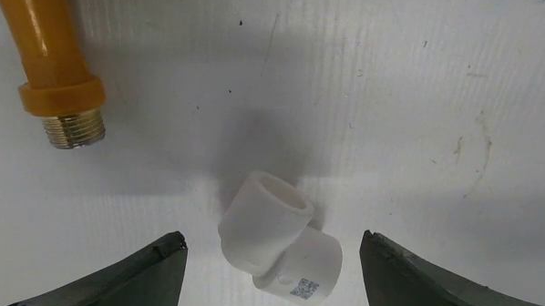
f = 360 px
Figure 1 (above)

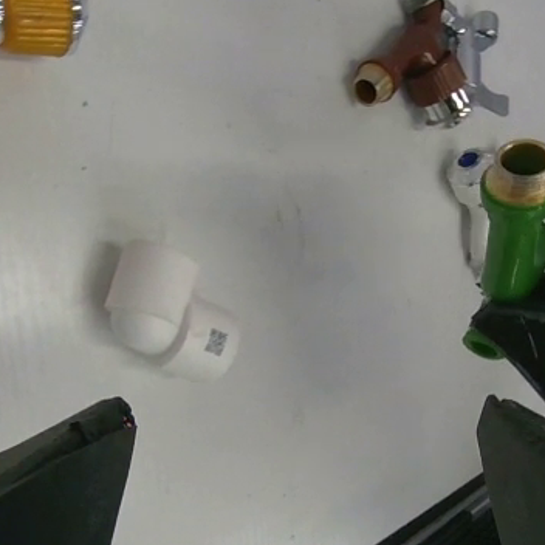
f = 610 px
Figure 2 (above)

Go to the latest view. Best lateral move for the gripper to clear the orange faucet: right.
